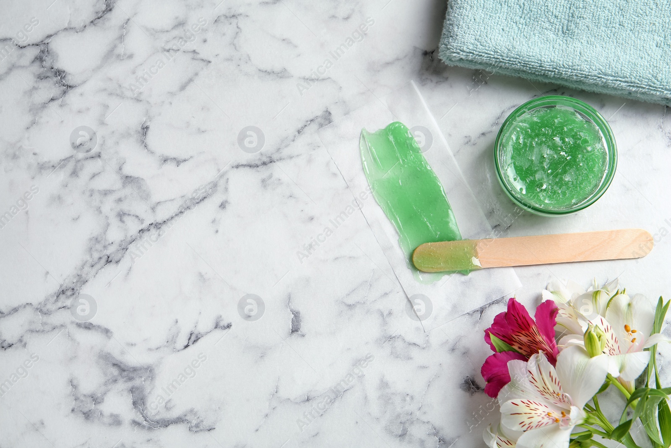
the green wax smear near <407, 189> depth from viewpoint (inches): 14.9
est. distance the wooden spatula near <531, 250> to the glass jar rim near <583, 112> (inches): 3.6
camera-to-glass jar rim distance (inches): 14.5
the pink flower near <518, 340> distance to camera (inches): 13.1
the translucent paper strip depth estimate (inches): 14.8
